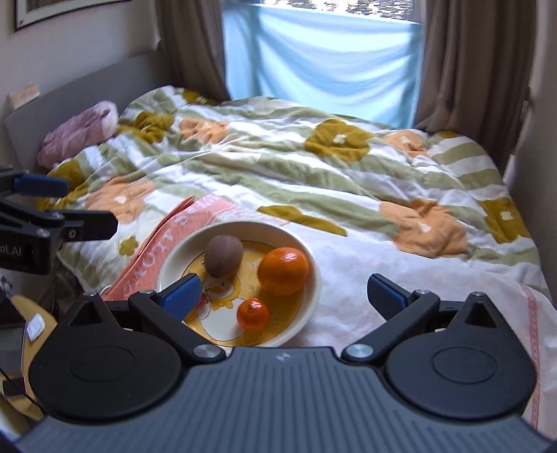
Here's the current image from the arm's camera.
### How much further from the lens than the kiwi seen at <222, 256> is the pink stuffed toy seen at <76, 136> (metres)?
0.463

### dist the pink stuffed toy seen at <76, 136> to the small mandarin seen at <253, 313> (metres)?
1.046

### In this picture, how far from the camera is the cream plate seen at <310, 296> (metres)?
0.288

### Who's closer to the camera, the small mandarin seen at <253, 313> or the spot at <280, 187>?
small mandarin seen at <253, 313>

